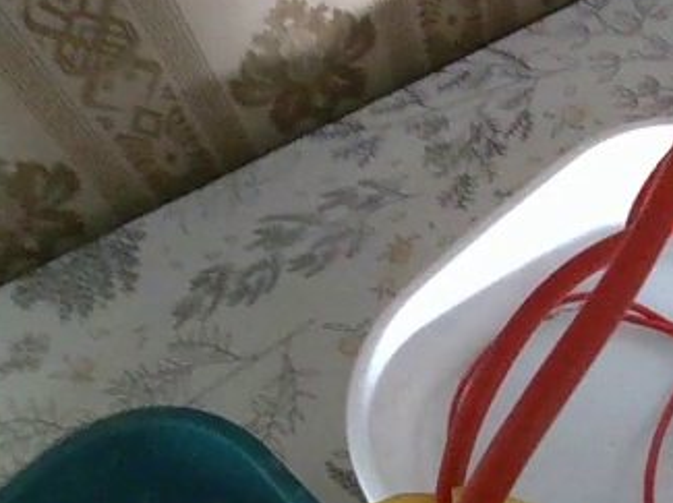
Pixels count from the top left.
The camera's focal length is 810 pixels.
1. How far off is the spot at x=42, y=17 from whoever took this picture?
Roughly 29.1 cm
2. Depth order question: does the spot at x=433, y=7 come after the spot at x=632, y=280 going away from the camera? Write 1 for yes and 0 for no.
1
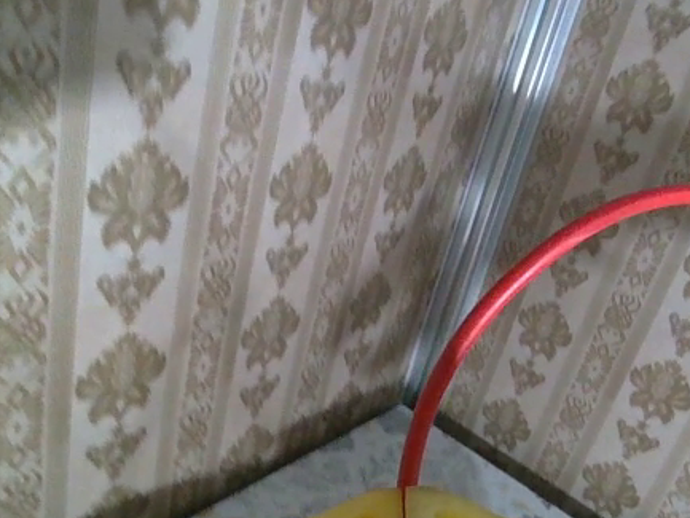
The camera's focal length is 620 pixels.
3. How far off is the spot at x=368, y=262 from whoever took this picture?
Roughly 61.9 cm
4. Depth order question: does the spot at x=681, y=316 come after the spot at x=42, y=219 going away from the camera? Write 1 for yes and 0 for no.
1
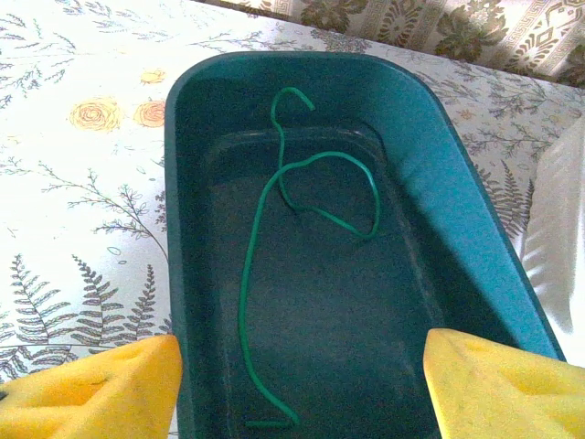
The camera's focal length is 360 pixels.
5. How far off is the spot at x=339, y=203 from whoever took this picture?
Roughly 24.8 cm
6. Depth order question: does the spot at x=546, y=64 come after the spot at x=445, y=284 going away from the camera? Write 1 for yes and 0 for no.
1
